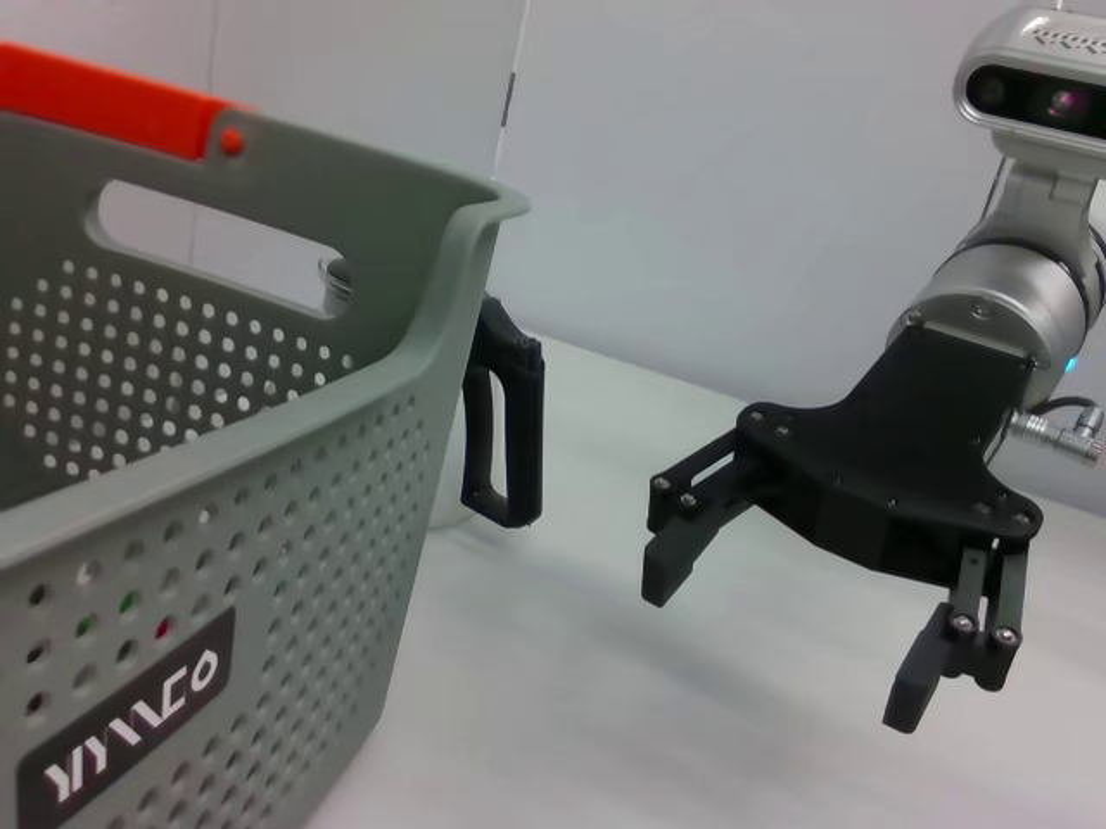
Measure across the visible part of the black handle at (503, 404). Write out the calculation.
Actual size ≈ 10.6 cm
Opposite edges: (501, 525), (505, 311)
Size in the image = √((505 − 501)² + (525 − 311)²) = 214 px
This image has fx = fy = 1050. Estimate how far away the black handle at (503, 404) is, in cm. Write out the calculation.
Distance from the camera = focal length × actual size / size in the image = 1050 × 10.6 / 214 = 52.0 cm
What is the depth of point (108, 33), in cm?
49.7
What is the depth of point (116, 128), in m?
0.385
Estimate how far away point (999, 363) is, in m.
0.390
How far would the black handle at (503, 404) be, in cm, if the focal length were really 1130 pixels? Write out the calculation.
Distance from the camera = focal length × actual size / size in the image = 1130 × 10.6 / 214 = 56.0 cm
